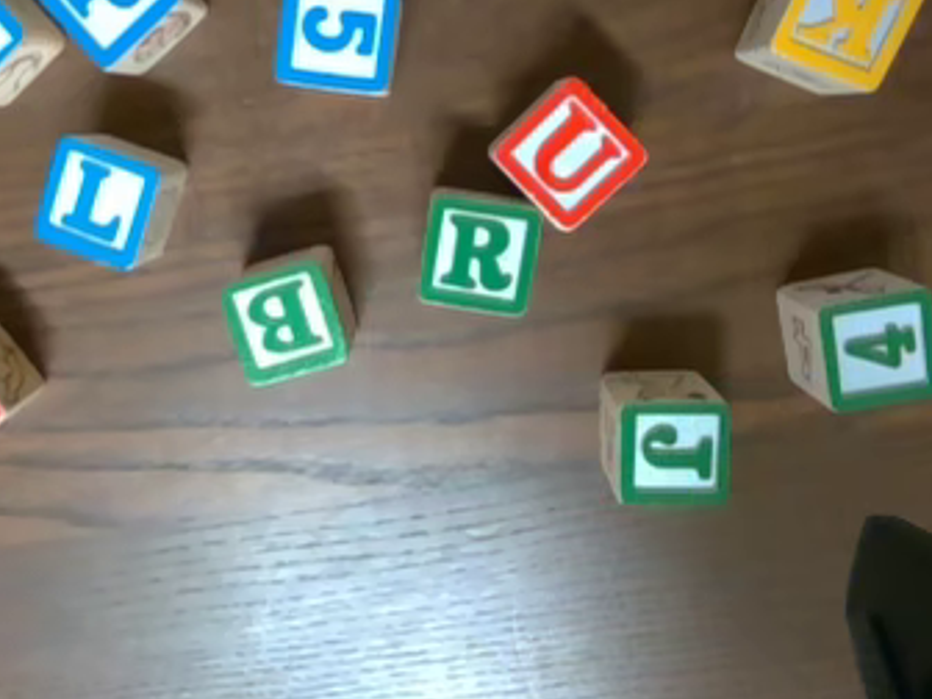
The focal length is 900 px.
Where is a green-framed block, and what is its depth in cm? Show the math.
Pixel: (484, 228)
Endpoints: (472, 308), (489, 199)
Apparent span = sqrt((489 - 472)^2 + (308 - 199)^2) = 110 px
Real span ≈ 3.0 cm
Depth = focal length * real span / apparent span = 900 * 3.0 / 110 = 24.5 cm
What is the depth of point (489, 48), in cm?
26.3
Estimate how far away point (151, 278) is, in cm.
28.4
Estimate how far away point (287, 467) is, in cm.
29.2
